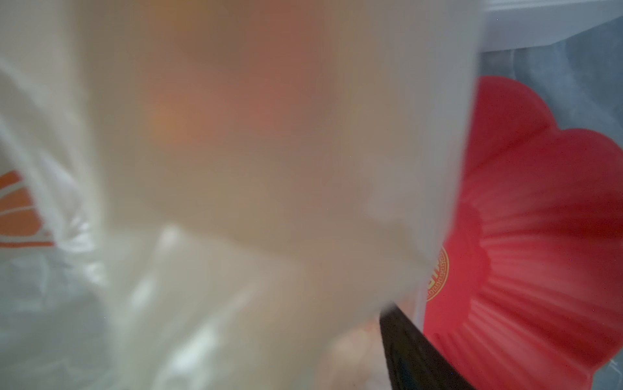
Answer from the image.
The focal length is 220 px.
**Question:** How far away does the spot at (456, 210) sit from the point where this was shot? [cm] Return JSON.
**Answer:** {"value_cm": 17.8}

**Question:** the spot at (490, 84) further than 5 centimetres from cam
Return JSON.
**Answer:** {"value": true}

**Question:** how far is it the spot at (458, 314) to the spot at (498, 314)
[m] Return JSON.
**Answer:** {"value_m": 0.029}

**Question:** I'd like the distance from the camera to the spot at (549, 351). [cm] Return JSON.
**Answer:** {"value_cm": 16.4}

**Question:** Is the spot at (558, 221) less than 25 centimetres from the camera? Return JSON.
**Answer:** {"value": true}

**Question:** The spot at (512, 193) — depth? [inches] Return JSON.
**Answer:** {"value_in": 6.4}

